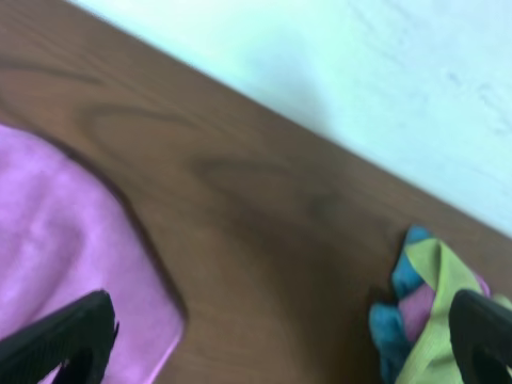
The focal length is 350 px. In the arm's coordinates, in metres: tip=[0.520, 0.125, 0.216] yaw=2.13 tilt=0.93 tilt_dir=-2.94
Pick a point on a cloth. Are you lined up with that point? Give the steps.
Cloth: pixel (38, 240)
Where the gripper would land, going straight down: (160, 335)
Error right in the picture ≈ -0.100 m
Error up in the picture ≈ 0.065 m
Picture right, in the arm's axes = (cos(yaw), sin(yaw)) = (cos(2.13), sin(2.13)) = (-0.531, 0.848)
Picture up, in the arm's axes = (-sin(yaw), cos(yaw)) = (-0.848, -0.531)
Move = error right × picture right + error up × picture up = -0.100 × (-0.531, 0.848) + 0.065 × (-0.848, -0.531) = (-0.002, -0.119) m
Goal = tip + move = (0.520, 0.125) + (-0.002, -0.119) = (0.518, 0.006) m
Length of the move = √((-0.002)² + (-0.119)²) = 0.119 m
Lined up (within 0.02 m)? 0.119 ≥ 0.02, so no
